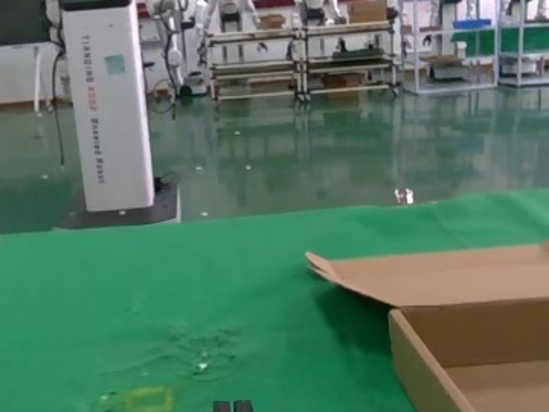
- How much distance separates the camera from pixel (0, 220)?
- 3.29 meters
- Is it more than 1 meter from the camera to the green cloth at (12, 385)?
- nope
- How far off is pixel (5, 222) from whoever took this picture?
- 3.26 meters
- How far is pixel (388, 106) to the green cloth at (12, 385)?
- 5.12 meters
